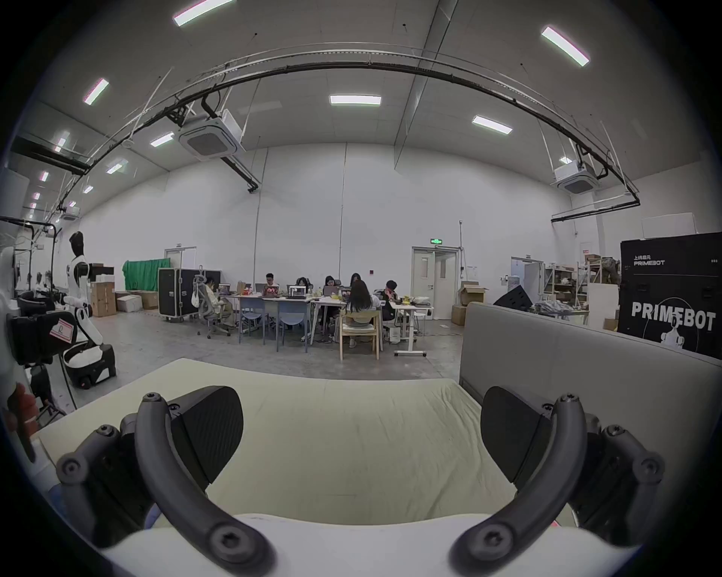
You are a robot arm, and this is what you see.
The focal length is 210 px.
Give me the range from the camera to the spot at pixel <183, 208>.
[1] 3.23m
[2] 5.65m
2
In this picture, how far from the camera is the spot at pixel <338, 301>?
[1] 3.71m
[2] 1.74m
1
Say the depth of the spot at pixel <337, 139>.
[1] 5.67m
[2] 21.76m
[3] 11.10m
1
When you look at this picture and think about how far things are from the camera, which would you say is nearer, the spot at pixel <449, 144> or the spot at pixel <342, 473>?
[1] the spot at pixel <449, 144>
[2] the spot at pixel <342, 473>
2
